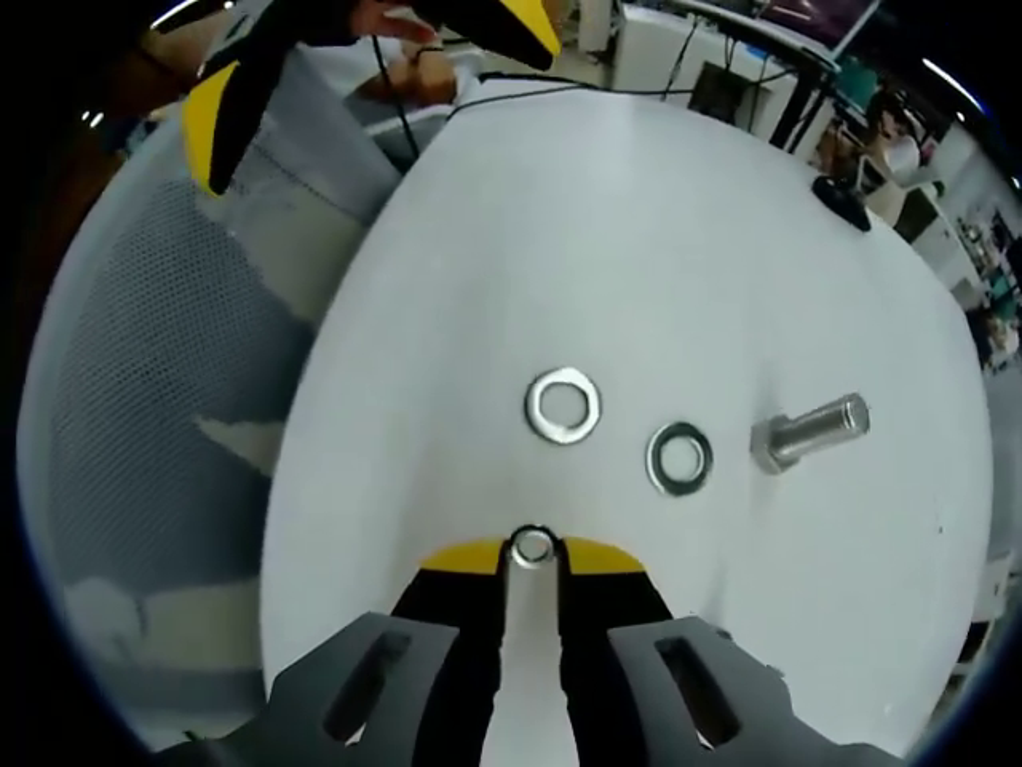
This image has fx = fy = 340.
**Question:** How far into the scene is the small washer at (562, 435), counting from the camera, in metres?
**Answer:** 0.15 metres

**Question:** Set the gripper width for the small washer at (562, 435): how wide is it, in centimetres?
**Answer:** 3 centimetres

